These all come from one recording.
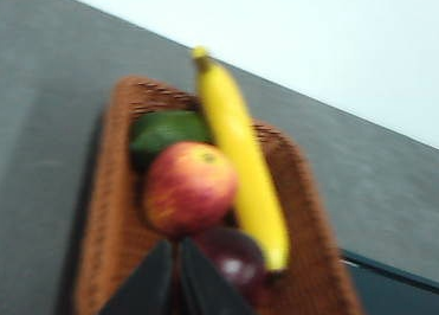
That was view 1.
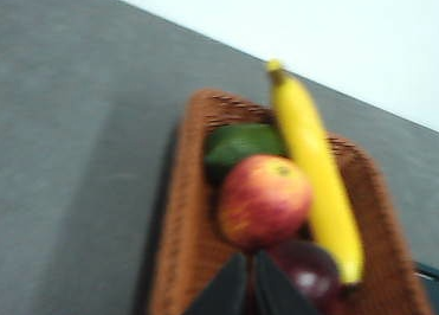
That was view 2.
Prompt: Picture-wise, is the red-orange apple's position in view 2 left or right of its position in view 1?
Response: right

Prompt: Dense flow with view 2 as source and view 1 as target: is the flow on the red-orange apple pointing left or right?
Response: left

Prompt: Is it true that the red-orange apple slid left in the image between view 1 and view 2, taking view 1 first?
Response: no

